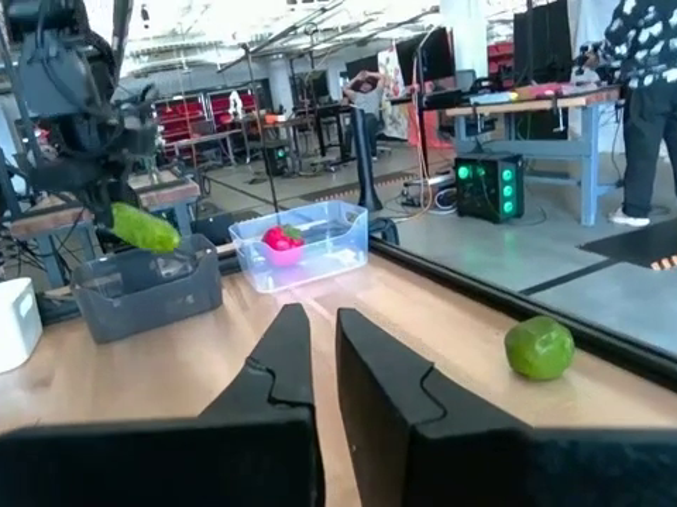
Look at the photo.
[INFO] length (the cucumber @ column 143, row 231) (inches): 3.5
[INFO] the lime @ column 538, row 337 camera depth (inches): 14.7
[INFO] the cucumber @ column 143, row 231_width (inches): 1.8
